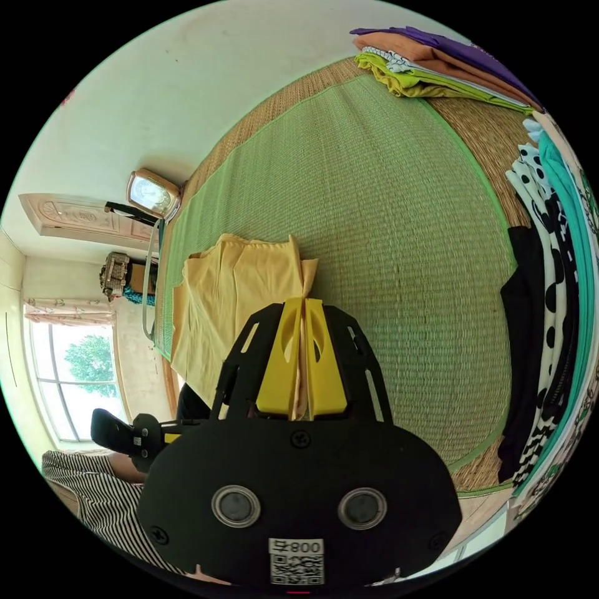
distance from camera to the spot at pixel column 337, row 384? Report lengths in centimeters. I'd say 6.7 centimeters.
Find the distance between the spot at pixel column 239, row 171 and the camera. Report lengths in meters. 0.383 meters, roughly.
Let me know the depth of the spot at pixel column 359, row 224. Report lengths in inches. Estimated at 7.8 inches.
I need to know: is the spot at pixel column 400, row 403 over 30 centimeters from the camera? no
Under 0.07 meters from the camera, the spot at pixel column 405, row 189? no
